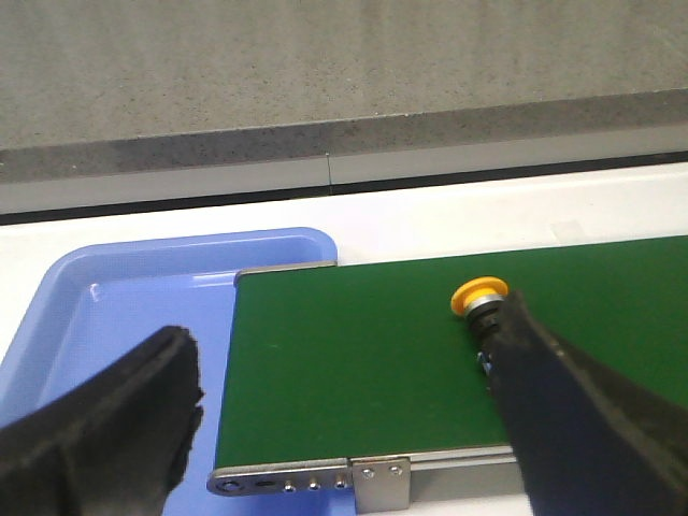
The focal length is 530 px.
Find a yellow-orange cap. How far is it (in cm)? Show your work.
Position in the image: (486, 285)
Endpoints: (450, 305), (502, 280)
Span in the image = √((502 - 450)² + (305 - 280)²) = 58 px
True span ≈ 3.7 cm
Distance from the camera = focal length × true span / span in the image = 530 × 3.7 / 58 = 33.8 cm
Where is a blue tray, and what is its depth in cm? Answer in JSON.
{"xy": [109, 295], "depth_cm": 48.3}
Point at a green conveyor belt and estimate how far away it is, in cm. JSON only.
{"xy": [352, 364], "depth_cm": 33.8}
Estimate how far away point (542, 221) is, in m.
0.524
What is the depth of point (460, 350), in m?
0.341
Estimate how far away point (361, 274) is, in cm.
39.5
